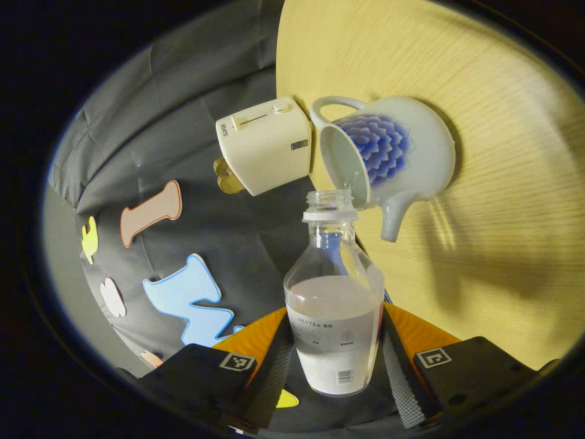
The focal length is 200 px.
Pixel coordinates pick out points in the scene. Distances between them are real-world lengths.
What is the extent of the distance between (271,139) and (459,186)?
10.80 inches

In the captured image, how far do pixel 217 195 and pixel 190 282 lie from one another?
30.4 cm

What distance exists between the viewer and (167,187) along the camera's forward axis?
56.9cm

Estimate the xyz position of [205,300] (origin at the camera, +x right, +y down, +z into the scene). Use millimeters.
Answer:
(-271, 262, 490)

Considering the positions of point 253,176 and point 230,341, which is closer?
point 230,341

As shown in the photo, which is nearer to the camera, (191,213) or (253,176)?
(253,176)

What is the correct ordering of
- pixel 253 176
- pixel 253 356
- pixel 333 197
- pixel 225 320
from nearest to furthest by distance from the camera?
pixel 253 356 < pixel 333 197 < pixel 253 176 < pixel 225 320

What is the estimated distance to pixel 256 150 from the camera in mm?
300

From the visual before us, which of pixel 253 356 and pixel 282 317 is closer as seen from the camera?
pixel 253 356

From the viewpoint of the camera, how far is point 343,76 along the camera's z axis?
16.0cm

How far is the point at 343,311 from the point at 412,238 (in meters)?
0.17

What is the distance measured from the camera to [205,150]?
58.5 centimetres

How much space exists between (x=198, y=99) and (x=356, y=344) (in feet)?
2.18

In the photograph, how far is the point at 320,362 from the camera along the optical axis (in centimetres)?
9.6

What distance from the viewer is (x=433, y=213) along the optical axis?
149mm

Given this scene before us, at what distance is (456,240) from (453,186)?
6.0cm

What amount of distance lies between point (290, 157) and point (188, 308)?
22.37 inches

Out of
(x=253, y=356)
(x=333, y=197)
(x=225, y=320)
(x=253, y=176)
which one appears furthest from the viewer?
(x=225, y=320)

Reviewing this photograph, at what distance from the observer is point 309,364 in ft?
0.34

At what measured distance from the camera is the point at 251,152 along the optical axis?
299 millimetres

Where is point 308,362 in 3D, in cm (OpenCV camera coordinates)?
(0.4, 11.5, 10.3)

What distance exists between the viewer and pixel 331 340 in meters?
0.09

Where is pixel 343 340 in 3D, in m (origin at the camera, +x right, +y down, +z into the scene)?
(0.026, 0.079, 0.089)
